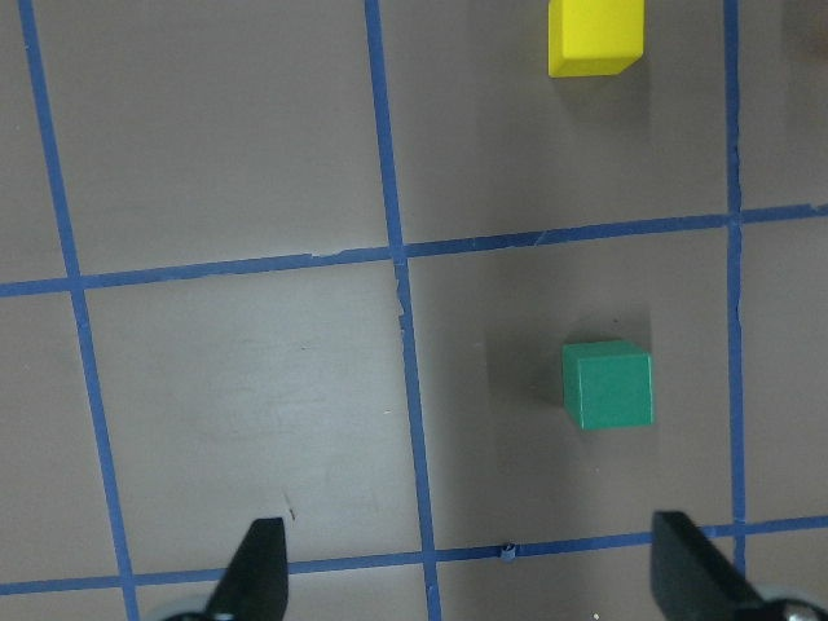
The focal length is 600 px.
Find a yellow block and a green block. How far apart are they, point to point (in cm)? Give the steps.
Yellow block: at (597, 35), depth ≈ 36.5 cm
Green block: at (608, 375), depth ≈ 39.6 cm
Gap in the image plane ≈ 21.1 cm
Depth gap = 39.6 − 36.5 = 3.1 cm
Distance = √(gap in the image plane² + depth gap²) = √(21.1² + 3.1²) = 21.3 cm
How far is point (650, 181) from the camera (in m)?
0.42
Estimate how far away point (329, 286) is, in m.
0.44
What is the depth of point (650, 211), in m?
0.43
